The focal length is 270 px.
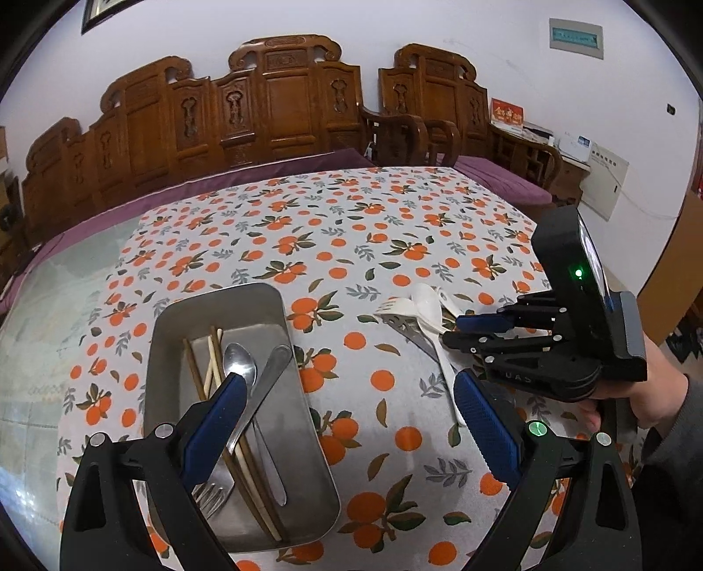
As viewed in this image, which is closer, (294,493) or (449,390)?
(294,493)

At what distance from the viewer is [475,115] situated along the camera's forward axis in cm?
118.6

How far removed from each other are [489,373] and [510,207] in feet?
1.676

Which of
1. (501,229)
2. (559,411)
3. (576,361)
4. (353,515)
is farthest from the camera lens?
(501,229)

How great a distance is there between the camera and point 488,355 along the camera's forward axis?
0.182m

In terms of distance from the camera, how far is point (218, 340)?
244mm

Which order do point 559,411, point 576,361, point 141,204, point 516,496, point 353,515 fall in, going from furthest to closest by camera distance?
point 141,204 → point 559,411 → point 353,515 → point 576,361 → point 516,496

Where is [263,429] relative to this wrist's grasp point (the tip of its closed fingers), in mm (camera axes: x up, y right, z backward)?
(-69, -69, -58)

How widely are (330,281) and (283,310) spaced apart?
97 millimetres

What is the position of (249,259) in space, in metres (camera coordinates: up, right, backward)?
(0.053, -0.138, -0.348)

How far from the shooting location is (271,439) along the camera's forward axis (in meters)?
0.184

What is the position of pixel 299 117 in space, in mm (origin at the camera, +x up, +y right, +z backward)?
(832, -234, -1018)

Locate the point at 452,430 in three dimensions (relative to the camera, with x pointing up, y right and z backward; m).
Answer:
(-0.108, 0.083, -0.191)

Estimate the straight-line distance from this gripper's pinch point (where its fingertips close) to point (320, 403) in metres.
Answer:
0.098

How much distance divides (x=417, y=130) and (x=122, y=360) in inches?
34.20

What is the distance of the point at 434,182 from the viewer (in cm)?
58.9

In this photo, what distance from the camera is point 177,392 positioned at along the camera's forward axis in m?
0.200

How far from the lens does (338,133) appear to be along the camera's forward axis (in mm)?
1101

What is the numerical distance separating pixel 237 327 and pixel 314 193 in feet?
1.157

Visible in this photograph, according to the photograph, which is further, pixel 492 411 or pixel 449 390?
pixel 449 390

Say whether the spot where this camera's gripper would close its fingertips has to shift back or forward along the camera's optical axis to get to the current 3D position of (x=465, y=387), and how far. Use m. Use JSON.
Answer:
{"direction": "back", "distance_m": 0.030}

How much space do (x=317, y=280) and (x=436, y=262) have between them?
0.161m

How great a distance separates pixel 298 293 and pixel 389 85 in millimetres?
1316

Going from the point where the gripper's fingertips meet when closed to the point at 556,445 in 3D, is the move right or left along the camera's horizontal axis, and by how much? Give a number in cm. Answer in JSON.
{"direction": "right", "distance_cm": 6.2}

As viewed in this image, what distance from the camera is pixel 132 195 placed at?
2.989 ft

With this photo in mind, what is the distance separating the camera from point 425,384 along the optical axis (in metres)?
0.223

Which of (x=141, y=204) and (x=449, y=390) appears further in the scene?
(x=141, y=204)
